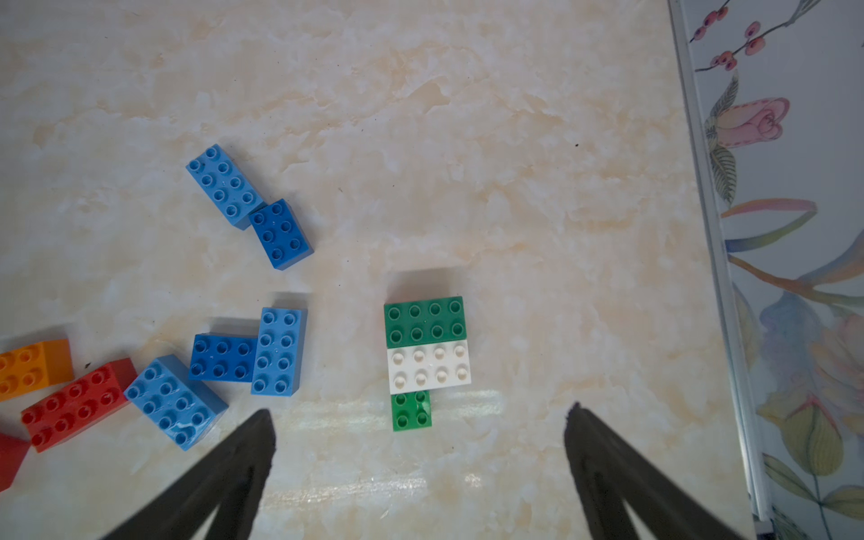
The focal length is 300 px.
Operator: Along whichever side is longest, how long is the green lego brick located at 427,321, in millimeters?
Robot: It's 63 mm long.
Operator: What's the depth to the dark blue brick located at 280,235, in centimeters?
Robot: The dark blue brick located at 280,235 sits about 25.8 cm away.
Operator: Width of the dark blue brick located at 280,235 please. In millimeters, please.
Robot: Probably around 33 mm.
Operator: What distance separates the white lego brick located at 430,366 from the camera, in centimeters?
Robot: The depth is 23.7 cm.
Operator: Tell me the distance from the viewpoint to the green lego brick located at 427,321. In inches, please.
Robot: 9.5 in from the camera.
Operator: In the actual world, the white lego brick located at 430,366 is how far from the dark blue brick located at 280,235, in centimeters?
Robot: Around 16.2 cm.
